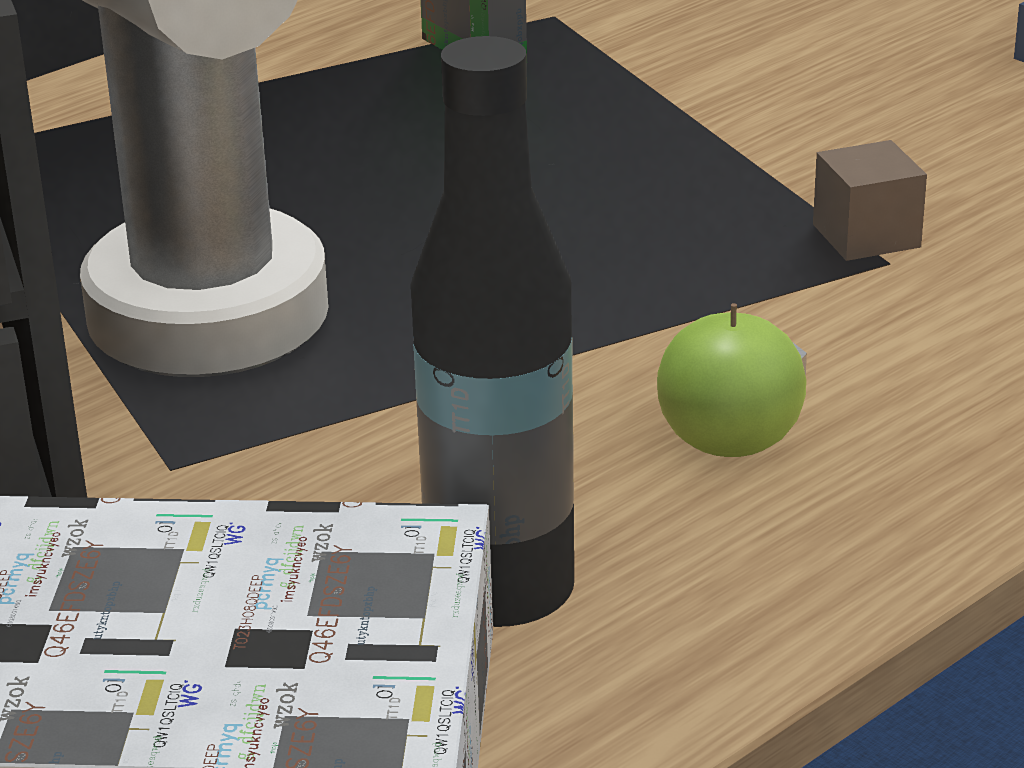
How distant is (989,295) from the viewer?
112.3 cm

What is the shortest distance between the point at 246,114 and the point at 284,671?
0.34 metres

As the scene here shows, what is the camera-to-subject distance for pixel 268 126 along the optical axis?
51.18 inches

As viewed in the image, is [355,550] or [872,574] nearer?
[355,550]

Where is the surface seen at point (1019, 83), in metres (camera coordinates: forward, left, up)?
(1.327, -0.290, 0.172)

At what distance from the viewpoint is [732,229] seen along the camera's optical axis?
118.5 centimetres

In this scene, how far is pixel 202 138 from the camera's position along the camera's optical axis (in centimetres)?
103.5

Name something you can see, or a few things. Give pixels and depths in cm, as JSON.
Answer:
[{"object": "bottle", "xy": [497, 338], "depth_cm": 84.2}]

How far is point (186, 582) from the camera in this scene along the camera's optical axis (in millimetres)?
837

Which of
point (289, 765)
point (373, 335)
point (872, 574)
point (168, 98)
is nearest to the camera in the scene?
point (289, 765)

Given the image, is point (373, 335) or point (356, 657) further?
point (373, 335)

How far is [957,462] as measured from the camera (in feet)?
3.29

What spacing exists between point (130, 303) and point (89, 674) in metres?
0.30

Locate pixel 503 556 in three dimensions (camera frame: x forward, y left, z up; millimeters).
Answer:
(894, 3, -66)

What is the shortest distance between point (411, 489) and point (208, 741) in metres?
0.25

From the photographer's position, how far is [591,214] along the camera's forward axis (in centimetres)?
120.2

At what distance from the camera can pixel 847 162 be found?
3.790 feet

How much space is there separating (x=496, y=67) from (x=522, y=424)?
139mm
